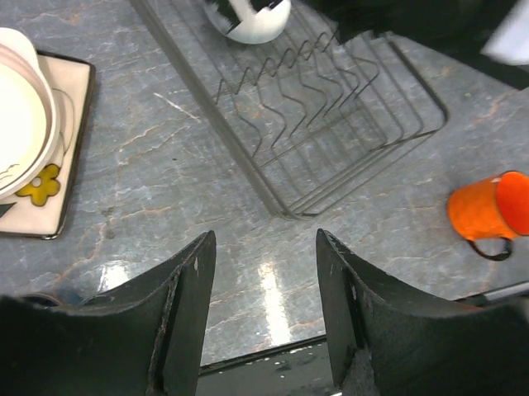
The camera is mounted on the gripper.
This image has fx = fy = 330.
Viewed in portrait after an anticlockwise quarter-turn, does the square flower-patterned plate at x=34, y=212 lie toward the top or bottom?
bottom

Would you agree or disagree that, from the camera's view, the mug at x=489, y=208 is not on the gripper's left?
agree

